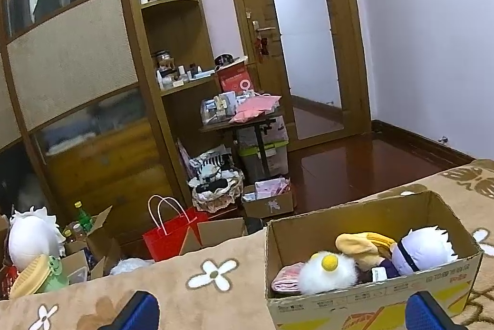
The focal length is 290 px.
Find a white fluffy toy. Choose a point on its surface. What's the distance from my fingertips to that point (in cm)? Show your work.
Where the fingertips would meet: pixel (282, 286), depth ≈ 13.1 cm
White fluffy toy: pixel (330, 275), depth ≈ 27.3 cm
Forward = object depth − fingertip depth = 27.3 − 13.1 = 14.2 cm
Right of the fingertips ≈ 4.5 cm
Down from the fingertips ≈ 2.7 cm
Total distance = √(forward² + right² + down²) = √(14.2² + 4.5² + 2.7²) = 15.1 cm
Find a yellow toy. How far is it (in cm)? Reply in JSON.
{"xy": [363, 248], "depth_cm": 35.3}
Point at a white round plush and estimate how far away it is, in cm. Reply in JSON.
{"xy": [33, 236], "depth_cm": 71.3}
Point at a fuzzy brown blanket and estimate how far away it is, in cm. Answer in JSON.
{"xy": [239, 327], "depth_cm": 38.5}
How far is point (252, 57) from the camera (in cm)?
174.4
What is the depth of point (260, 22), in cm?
166.6
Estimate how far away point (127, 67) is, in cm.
105.6
